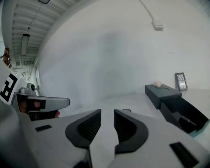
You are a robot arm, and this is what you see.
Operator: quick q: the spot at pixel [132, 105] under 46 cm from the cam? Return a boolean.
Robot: True
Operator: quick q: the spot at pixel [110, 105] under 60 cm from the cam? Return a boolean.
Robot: True
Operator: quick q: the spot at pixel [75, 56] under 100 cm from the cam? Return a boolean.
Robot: True
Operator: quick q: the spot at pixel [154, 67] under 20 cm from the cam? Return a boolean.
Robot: False
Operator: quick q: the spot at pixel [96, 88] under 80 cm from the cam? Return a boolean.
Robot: True
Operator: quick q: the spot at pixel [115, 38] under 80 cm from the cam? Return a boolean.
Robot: True
